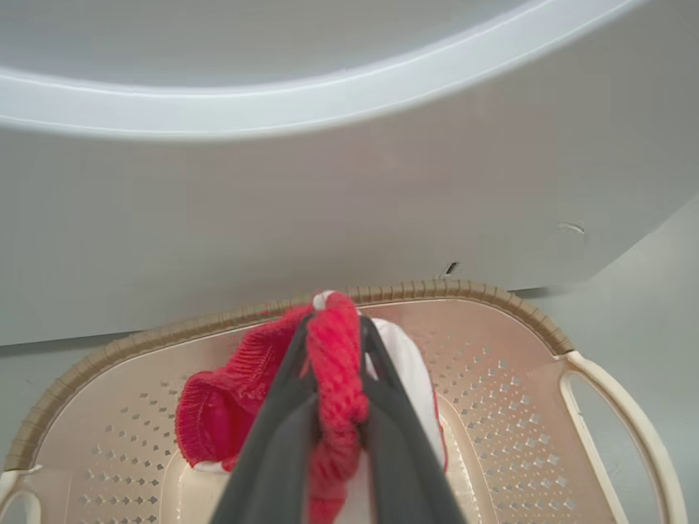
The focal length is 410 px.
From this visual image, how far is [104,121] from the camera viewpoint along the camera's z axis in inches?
5.97

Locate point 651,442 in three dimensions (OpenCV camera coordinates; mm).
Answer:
(122, 73, 161)

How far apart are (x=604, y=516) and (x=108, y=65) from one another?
0.916 ft

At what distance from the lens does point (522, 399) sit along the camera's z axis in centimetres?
22.8

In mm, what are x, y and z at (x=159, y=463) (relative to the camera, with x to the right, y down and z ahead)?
(-123, 132, 259)

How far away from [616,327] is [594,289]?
0.123 feet

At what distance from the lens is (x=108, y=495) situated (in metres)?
0.221

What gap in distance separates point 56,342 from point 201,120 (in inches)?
10.25

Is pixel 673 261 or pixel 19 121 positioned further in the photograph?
pixel 673 261

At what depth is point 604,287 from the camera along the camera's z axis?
373mm

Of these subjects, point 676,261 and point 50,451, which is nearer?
point 50,451

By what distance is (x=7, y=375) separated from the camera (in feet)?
0.984

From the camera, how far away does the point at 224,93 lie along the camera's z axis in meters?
0.157

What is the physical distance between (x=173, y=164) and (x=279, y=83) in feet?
0.199

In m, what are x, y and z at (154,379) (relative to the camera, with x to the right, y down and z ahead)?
(-0.111, 0.067, 0.228)

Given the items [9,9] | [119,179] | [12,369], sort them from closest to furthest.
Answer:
1. [9,9]
2. [119,179]
3. [12,369]

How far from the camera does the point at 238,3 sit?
13.6 centimetres

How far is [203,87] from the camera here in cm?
15.4

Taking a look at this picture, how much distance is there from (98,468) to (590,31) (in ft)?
1.017

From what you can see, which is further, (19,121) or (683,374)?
(683,374)

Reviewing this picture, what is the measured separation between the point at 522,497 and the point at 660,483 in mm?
96

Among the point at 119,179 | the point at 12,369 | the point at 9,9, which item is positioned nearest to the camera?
the point at 9,9

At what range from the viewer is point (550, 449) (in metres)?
0.213
